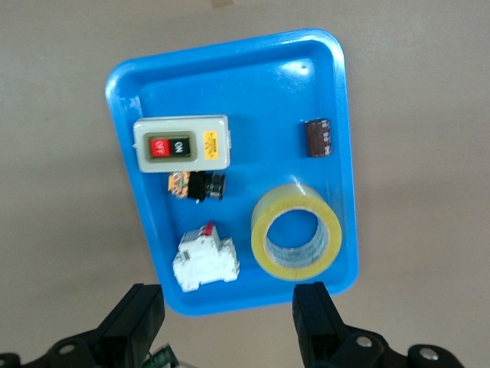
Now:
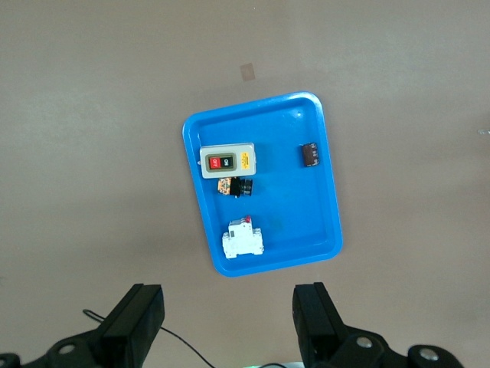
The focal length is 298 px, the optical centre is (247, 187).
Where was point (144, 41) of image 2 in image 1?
out of view
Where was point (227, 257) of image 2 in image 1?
[185, 289]
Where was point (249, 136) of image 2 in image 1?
[220, 103]
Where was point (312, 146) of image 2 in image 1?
[323, 124]
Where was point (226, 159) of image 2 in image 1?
[178, 141]
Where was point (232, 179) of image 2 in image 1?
[191, 173]
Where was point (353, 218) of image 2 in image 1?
[374, 233]
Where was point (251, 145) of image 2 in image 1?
[222, 119]
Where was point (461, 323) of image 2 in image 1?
out of view
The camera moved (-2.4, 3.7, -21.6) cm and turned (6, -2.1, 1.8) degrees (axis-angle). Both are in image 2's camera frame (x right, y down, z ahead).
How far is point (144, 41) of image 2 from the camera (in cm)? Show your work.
Same point in image 1: out of view, so can't triangulate
Estimated depth ≈ 55.0 cm
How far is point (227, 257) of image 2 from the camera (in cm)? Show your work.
Same point in image 1: (185, 289)
Lens distortion: small
Corrected for the turn = (185, 289) rotated by (-6, 2.1, -1.8) degrees = (198, 326)
Disparity in y = 326 - 257 = 69 px
Pixels from centre = 326 - 187 = 139 px
Depth = (focal length × move down - pixels from centre × move ahead) / disparity = (298 × 3.7 - 139 × (-21.6)) / 69 = (1102.6 - (-3002.4)) / 69 = 4105 / 69 = 59.5 cm
